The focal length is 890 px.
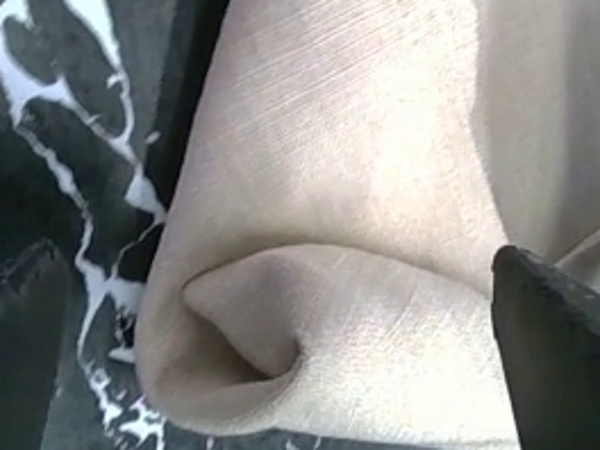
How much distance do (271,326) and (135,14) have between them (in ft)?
0.22

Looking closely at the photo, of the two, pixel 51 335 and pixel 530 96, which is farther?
pixel 530 96

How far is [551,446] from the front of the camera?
12.5 centimetres

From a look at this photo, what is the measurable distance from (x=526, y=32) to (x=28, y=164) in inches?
5.60

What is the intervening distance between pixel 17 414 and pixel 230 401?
6.4cm

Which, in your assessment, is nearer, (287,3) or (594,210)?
(287,3)

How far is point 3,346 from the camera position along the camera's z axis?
0.12 m

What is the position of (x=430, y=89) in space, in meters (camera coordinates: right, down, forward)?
(0.028, -0.029, 0.191)

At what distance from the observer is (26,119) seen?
0.538 ft

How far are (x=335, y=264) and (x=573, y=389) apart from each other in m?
0.07

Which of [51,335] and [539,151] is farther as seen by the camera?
[539,151]

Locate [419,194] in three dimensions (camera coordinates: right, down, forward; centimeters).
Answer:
(2.7, -0.7, 20.1)

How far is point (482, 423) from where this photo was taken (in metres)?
0.21

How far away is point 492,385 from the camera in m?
0.21

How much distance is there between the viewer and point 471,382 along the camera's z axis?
204 millimetres

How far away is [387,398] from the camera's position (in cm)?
18.9

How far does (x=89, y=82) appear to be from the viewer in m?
0.17
